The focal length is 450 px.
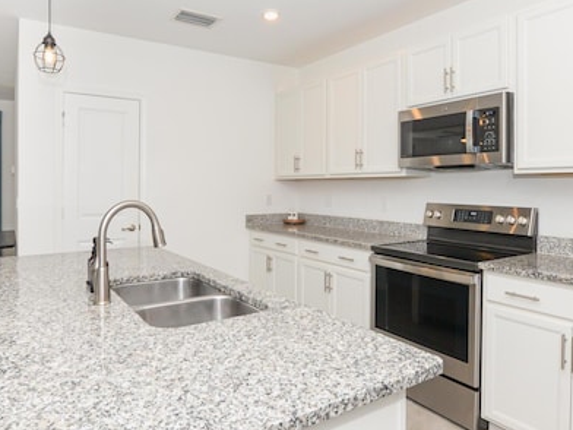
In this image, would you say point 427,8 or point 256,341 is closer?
point 256,341

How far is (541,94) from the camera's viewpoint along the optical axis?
7.92 feet

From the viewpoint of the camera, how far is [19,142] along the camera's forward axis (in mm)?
3295

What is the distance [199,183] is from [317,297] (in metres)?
1.53

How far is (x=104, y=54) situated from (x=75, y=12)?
479 millimetres

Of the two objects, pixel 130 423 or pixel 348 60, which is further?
pixel 348 60

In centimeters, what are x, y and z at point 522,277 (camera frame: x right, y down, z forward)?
(113, 30, 219)

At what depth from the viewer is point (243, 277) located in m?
4.44

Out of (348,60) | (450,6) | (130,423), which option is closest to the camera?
(130,423)

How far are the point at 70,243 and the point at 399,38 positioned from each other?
3079mm

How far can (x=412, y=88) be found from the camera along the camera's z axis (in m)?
3.09

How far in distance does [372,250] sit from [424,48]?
1398 millimetres

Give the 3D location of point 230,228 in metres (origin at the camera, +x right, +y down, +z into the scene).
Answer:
(-0.55, 0.13, 4.34)

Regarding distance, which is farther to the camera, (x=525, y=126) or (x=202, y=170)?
(x=202, y=170)

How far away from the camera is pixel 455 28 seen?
10.1ft

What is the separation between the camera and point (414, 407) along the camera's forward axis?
2.75 m

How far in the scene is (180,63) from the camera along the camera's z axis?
399cm

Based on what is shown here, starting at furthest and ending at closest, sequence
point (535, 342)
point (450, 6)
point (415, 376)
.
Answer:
point (450, 6)
point (535, 342)
point (415, 376)

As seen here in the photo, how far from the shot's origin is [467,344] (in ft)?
7.99

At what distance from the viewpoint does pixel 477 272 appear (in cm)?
236

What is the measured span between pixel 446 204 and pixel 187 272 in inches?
80.9

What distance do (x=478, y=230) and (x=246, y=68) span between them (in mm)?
2673

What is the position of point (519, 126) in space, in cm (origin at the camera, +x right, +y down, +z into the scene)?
(130, -49, 252)
